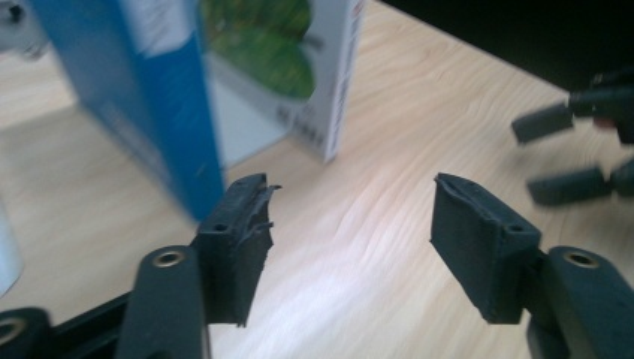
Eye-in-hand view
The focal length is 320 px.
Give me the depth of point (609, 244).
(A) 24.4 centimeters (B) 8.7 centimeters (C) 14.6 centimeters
A
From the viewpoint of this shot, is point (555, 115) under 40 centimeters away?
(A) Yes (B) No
A
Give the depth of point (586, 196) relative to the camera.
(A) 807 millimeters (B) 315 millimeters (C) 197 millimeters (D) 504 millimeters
C
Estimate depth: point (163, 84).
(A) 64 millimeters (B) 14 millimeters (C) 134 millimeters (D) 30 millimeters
C
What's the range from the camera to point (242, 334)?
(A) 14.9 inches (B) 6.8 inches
B
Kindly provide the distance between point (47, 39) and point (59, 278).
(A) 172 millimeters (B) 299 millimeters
A
